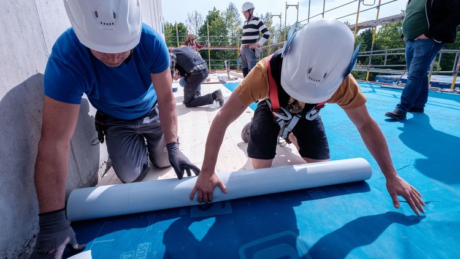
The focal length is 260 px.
Can I get the width of the white hard hat @ (318, 60)? (in cm) Digits only. 23.8
the grey work trousers @ (135, 145), width
(in cm) Digits only. 44.2
Hey, which is nearer the camera, the black glove @ (180, 161) or the grey work trousers @ (135, 145)? black glove
What's the actual width across the blue t-shirt @ (105, 79)? (in cm) Digits only. 54.5
I'm curious how long the white membrane roll @ (231, 180) is. (in cm) Digits only. 129.2
